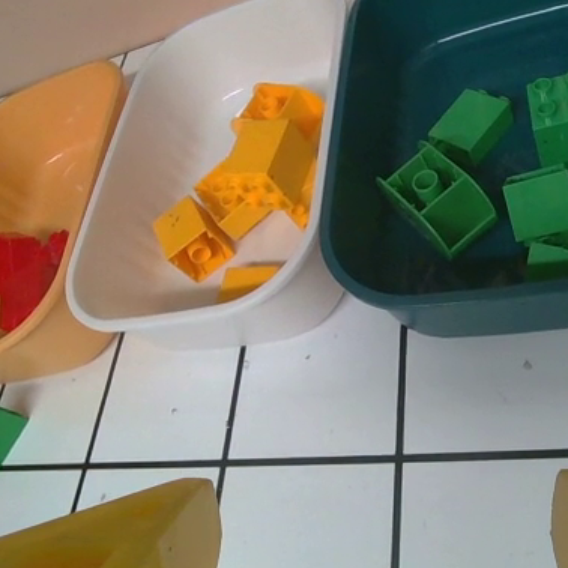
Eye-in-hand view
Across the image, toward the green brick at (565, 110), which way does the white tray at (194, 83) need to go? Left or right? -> Right
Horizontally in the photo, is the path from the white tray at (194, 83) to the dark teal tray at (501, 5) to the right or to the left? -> Right
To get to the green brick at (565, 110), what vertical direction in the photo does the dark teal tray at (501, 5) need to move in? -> Down
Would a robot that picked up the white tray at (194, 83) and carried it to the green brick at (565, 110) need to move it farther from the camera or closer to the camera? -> Closer
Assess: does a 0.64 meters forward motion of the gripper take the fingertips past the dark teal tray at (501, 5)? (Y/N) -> Y
